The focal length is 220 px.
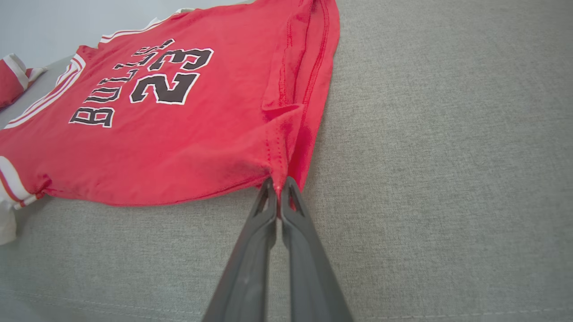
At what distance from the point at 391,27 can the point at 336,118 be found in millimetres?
133

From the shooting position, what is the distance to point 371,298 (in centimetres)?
12.3

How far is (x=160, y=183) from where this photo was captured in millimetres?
185

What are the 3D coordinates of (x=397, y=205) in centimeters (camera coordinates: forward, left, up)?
(13.7, -6.9, -1.8)

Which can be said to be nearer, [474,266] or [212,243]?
[474,266]

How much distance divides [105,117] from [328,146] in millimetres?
248

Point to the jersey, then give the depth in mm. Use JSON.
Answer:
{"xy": [179, 133], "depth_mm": 205}

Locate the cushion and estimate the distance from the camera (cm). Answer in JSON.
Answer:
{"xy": [447, 157], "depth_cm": 14.2}

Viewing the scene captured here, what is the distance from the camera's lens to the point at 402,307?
4.70 inches

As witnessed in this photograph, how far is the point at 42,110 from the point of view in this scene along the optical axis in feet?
0.94

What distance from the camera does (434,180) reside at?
0.453 feet

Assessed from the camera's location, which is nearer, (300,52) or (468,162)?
(468,162)

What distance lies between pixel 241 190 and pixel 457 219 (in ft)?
0.47

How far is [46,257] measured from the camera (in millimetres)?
183

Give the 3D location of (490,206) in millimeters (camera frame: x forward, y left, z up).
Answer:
(128, -122, -17)

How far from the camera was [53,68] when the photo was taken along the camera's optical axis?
1.347 feet

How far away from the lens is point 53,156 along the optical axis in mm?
223
